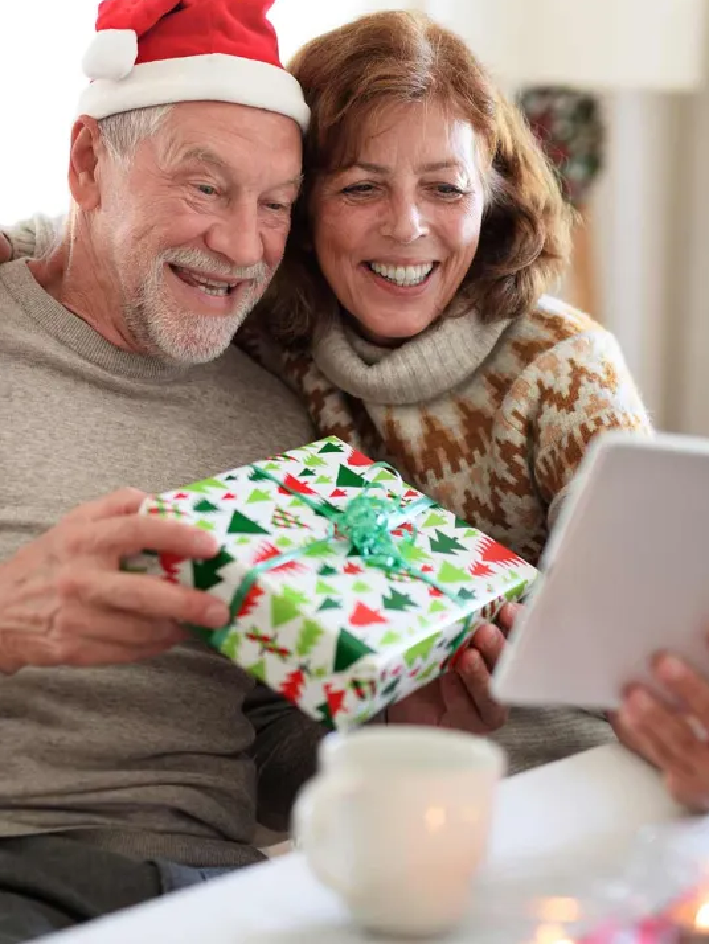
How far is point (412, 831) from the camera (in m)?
0.739
